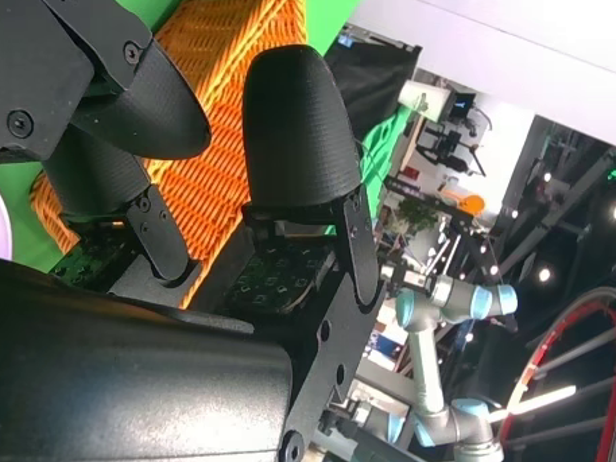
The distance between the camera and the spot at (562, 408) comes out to 4.53 metres.
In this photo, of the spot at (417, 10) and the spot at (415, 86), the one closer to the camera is the spot at (415, 86).
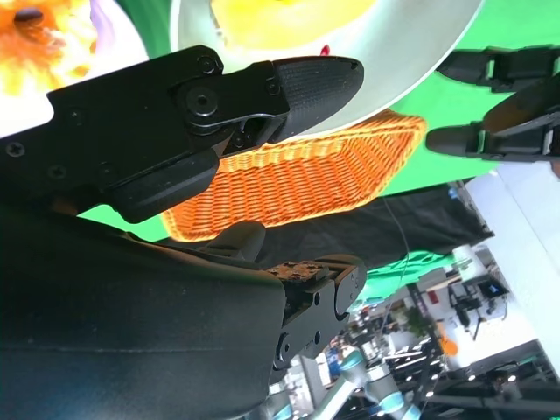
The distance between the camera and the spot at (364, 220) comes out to 1.02 metres.
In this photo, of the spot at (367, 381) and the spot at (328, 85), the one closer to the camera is the spot at (328, 85).
